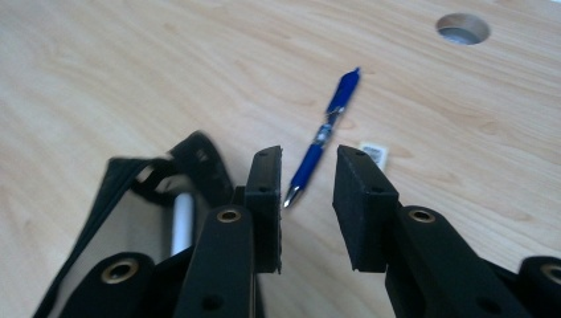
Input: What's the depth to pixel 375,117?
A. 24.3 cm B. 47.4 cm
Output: A
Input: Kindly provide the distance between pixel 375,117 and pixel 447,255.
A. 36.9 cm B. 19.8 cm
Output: B
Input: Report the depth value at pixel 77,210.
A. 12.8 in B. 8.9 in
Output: B
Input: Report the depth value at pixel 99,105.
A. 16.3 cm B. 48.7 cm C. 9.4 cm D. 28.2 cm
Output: D
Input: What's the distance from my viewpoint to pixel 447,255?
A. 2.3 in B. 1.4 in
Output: A
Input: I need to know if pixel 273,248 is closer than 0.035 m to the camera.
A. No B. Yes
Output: A
